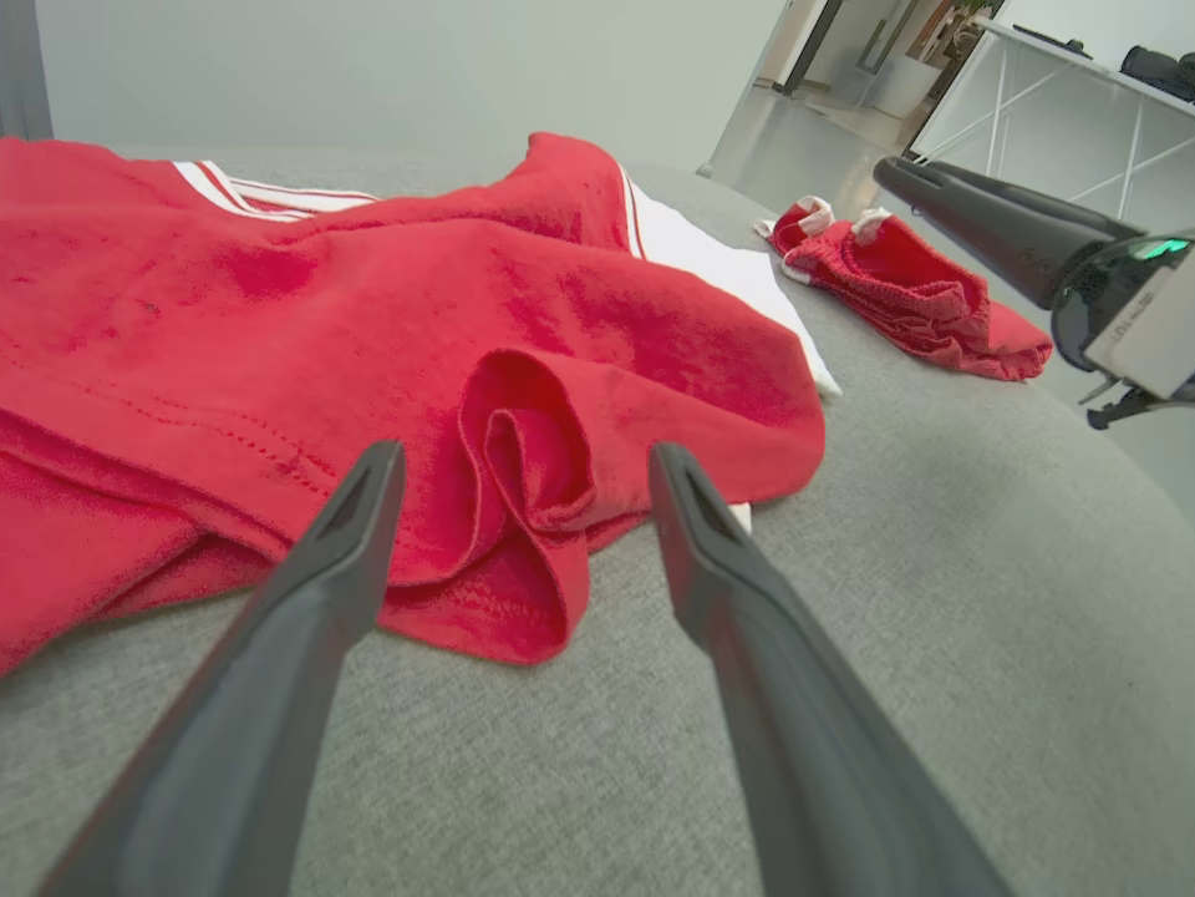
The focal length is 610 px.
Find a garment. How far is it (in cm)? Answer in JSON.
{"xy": [919, 297], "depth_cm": 33.1}
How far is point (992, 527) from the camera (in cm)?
25.8
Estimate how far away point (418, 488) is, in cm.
14.2
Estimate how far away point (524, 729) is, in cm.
12.5
